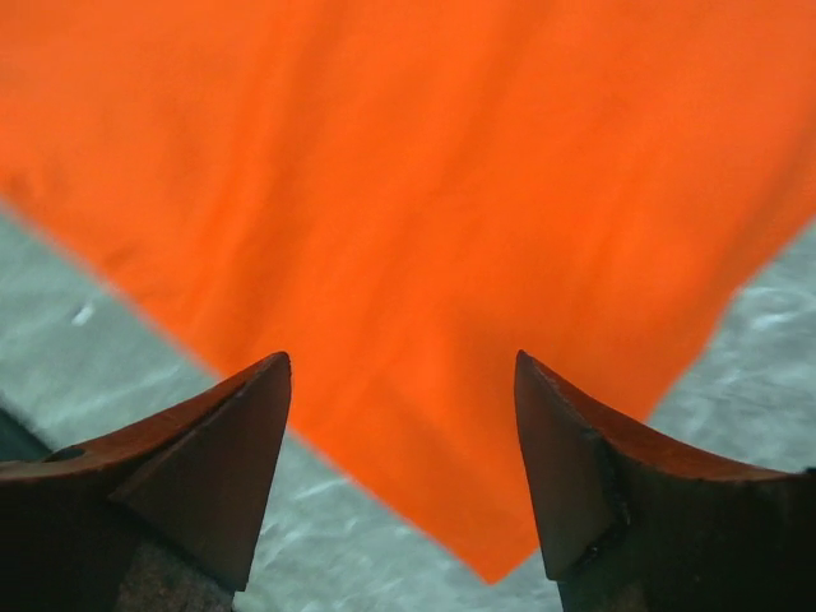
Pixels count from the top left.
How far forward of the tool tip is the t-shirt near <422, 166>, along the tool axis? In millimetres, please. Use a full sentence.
Projected onto the approach axis, the distance from the fingertips to the t-shirt near <422, 166> comes to 121 mm.

